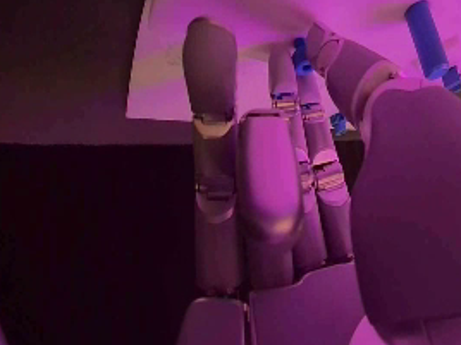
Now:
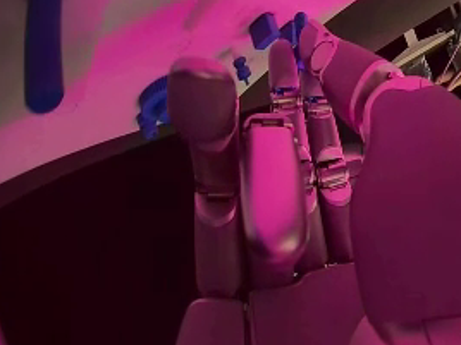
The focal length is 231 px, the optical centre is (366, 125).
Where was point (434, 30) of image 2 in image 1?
out of view
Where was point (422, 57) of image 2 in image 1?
out of view
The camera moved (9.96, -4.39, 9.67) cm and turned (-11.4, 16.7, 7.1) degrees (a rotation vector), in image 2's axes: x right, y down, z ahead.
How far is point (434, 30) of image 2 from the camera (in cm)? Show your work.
In image 1: out of view, so can't triangulate
Depth by eye ≈ 159.4 cm
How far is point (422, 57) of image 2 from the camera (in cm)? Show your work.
In image 1: out of view, so can't triangulate
Depth by eye ≈ 165.4 cm
